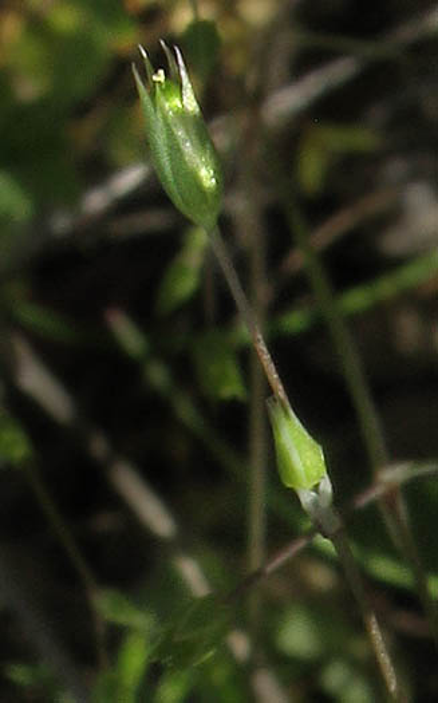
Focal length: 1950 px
The plant stem seen at (324, 513) appears at a camera distance of 5.0 centimetres.
The range from the camera to the green seed capsule seen at (180, 141) is 4.8 centimetres.
From the lens, point (4, 118) is about 7.4 centimetres away.
